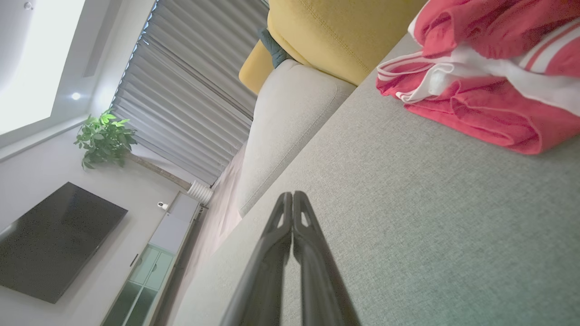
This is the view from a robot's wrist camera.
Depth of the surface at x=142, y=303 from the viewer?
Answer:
2.04 m.
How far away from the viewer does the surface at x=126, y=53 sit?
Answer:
3.17 m.
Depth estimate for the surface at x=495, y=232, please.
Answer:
0.13 m.
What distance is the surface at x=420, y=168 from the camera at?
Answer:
0.20 m.
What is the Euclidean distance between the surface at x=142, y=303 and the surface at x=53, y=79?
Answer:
2.66 m.
